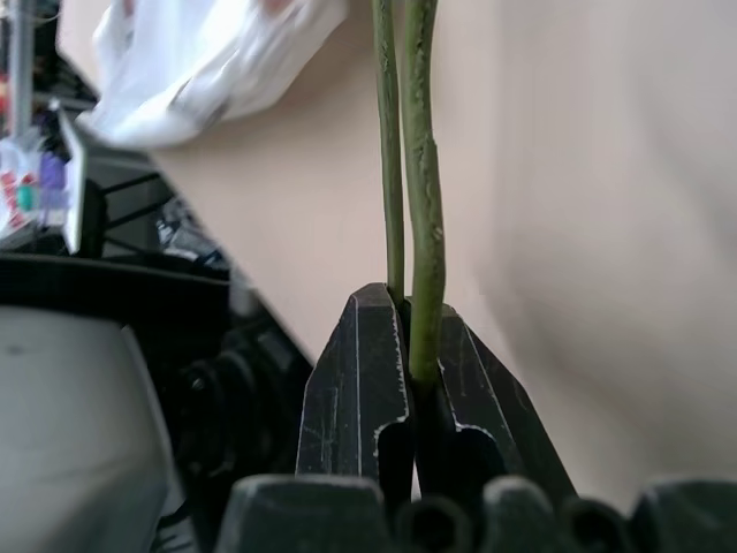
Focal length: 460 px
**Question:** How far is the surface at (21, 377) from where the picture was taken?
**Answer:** 22 cm

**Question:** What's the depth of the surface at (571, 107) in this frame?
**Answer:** 10 cm

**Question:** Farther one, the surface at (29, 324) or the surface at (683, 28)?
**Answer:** the surface at (29, 324)

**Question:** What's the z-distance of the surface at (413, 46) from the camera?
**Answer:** 6 cm

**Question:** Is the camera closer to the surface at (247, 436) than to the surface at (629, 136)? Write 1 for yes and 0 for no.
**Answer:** 0

